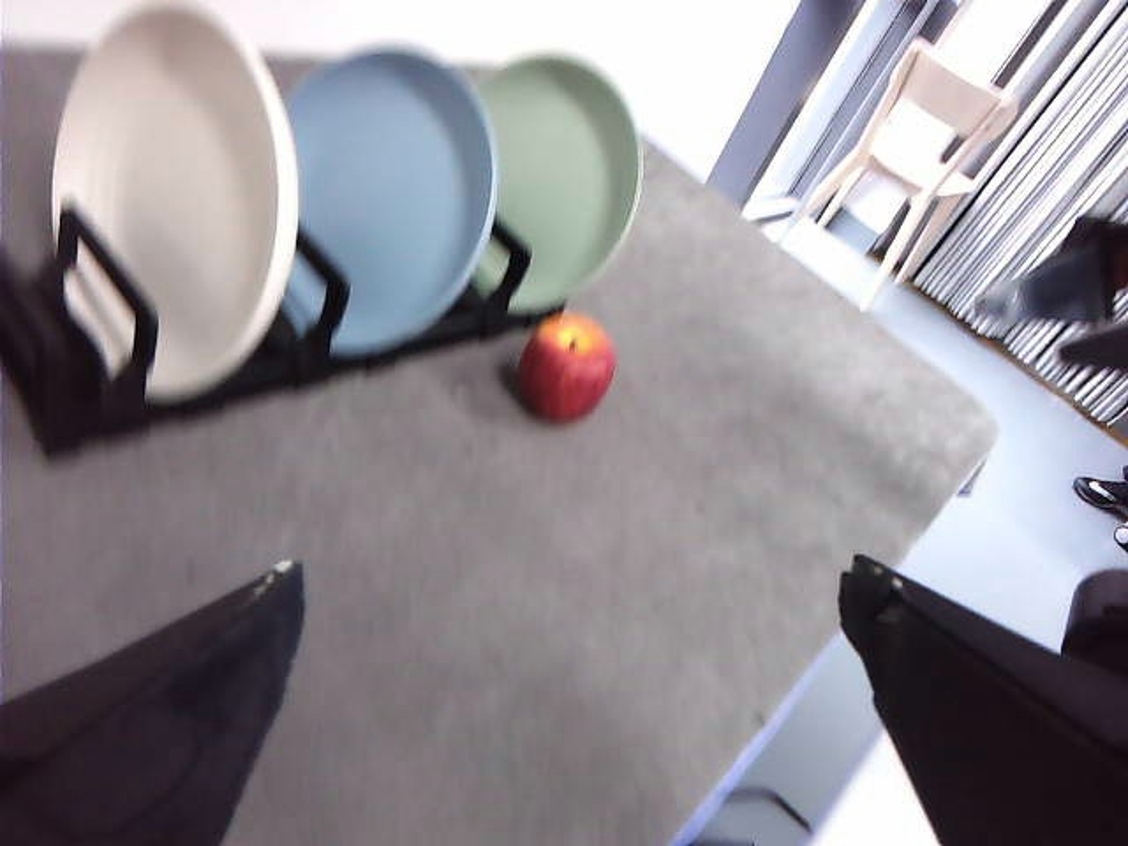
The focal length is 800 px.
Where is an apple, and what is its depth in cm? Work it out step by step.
Location: (566, 369)
Edges: (543, 414), (590, 320)
Size in the image = √((590 - 543)² + (414 - 320)²) = 105 px
Real size ≈ 8.0 cm
Distance = focal length × real size / size in the image = 800 × 8.0 / 105 = 61.0 cm
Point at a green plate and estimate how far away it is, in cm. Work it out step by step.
Location: (570, 157)
Edges: (552, 57), (582, 284)
Size in the image = √((582 - 552)² + (284 - 57)²) = 229 px
Real size ≈ 18.5 cm
Distance = focal length × real size / size in the image = 800 × 18.5 / 229 = 64.6 cm
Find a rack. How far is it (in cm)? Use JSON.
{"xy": [76, 404], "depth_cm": 42.1}
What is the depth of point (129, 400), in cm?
44.0
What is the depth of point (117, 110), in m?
0.465
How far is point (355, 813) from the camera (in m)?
0.358
